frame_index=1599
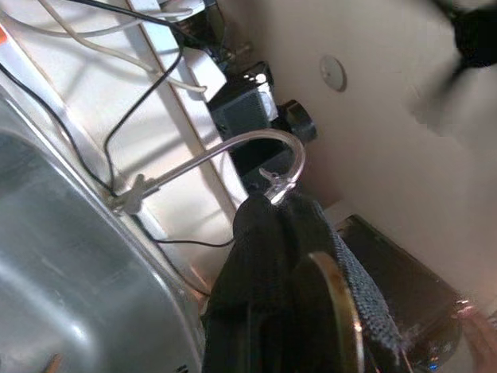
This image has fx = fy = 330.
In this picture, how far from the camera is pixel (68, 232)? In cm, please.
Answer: about 50.6 centimeters
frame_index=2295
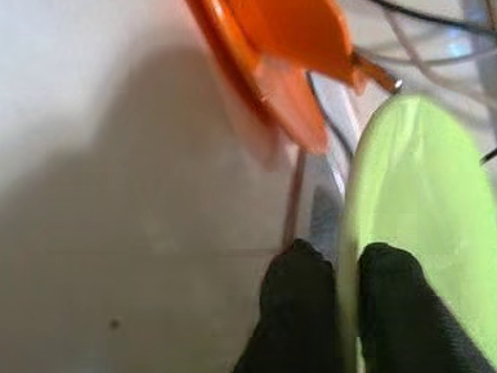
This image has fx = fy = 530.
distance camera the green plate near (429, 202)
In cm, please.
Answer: about 17.9 centimeters
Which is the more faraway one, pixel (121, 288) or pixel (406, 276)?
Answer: pixel (121, 288)
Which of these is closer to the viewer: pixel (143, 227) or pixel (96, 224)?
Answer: pixel (96, 224)
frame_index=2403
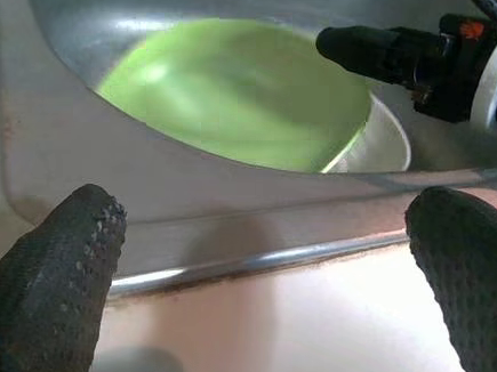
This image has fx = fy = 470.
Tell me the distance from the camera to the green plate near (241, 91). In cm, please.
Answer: about 37.8 centimeters
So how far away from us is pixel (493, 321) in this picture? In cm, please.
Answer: about 7.6 centimeters
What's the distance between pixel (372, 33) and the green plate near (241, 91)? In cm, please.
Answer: about 12.1 centimeters
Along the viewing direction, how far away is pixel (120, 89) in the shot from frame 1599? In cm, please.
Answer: about 53.1 centimeters
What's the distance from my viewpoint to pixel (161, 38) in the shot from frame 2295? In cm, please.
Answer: about 22.2 centimeters
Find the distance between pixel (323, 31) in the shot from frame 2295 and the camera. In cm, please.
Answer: about 28.1 centimeters
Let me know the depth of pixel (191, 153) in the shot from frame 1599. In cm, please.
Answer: about 64.3 centimeters
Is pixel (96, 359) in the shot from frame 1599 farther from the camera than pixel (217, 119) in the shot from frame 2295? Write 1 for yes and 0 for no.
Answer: 1
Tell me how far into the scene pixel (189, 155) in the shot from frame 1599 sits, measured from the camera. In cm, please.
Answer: about 64.6 centimeters
